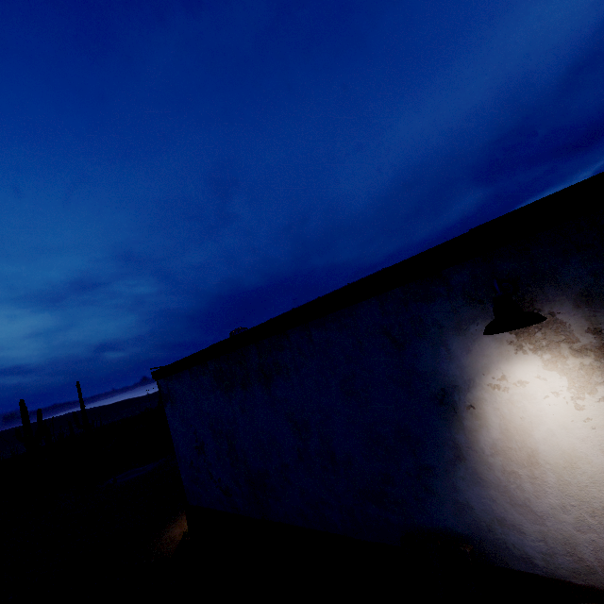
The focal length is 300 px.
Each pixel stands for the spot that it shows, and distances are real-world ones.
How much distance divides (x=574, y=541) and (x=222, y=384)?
535cm

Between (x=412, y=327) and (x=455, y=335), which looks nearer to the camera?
(x=455, y=335)

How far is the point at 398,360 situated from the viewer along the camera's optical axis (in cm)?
371

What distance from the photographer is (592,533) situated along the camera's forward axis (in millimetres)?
2711

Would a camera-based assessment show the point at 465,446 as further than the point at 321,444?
No

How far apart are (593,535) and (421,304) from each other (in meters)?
2.53

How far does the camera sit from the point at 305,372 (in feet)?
15.4

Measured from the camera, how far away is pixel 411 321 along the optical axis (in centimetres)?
357

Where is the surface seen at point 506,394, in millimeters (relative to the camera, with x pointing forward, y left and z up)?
(3027, -2048, -922)

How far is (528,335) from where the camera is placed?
2.87 meters

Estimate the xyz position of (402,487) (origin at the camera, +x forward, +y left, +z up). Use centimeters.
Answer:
(384, -128, -236)

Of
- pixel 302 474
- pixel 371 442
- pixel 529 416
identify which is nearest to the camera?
pixel 529 416

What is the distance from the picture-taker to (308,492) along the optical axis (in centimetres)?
489

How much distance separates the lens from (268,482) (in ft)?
18.1

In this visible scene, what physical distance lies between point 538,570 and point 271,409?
148 inches

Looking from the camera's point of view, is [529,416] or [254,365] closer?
[529,416]

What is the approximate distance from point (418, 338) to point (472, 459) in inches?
55.0

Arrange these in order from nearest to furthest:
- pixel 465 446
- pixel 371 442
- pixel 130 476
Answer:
pixel 465 446 < pixel 371 442 < pixel 130 476

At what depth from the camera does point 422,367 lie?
3.54 meters

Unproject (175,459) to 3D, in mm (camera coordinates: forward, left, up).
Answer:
(19250, 8091, -10016)

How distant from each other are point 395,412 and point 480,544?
5.11 feet

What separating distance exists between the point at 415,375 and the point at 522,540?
73.0 inches

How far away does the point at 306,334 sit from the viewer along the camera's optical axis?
15.1 ft
